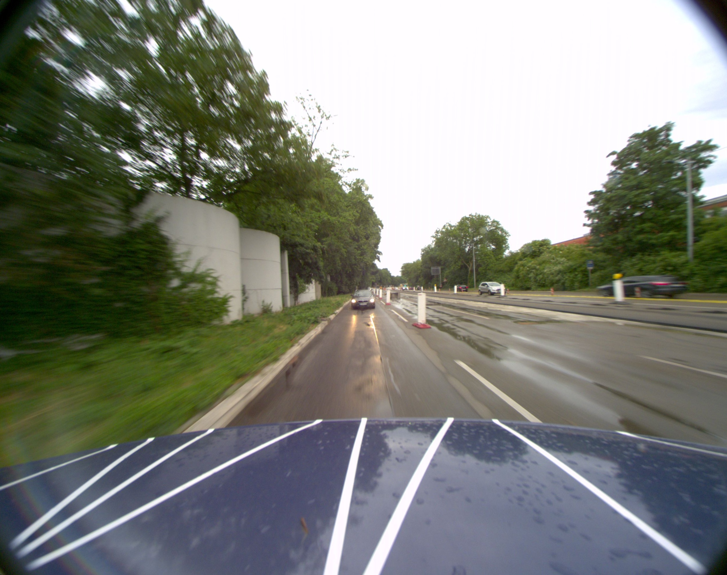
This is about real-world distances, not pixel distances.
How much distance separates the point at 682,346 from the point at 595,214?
27.0m

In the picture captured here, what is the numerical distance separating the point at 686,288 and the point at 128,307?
2574cm

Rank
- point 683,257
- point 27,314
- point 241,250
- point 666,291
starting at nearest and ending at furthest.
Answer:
point 27,314, point 241,250, point 666,291, point 683,257

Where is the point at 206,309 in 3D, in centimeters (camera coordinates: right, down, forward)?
(-533, 65, 862)

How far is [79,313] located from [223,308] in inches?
137

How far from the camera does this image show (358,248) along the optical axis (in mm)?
53890

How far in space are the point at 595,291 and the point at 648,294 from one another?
10785 millimetres

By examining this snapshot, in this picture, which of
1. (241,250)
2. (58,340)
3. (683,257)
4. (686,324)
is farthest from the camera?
(683,257)

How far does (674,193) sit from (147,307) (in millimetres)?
36088

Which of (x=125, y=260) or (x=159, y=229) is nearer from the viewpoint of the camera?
(x=125, y=260)

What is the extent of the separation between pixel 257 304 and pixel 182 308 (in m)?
4.75

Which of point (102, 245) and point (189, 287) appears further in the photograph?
point (189, 287)

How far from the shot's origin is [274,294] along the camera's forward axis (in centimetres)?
1386

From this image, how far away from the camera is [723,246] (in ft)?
55.5

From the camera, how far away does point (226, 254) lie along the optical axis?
9492mm

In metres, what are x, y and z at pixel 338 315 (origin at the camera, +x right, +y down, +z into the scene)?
(-1.60, 1.51, 15.22)

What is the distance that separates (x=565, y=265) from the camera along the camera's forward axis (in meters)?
30.3

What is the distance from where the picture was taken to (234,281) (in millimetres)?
10008

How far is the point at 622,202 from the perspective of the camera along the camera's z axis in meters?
22.6

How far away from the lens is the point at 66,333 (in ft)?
21.4

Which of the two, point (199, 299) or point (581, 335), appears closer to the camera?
point (581, 335)

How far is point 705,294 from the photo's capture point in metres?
17.1

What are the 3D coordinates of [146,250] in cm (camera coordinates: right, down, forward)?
(-638, -116, 745)
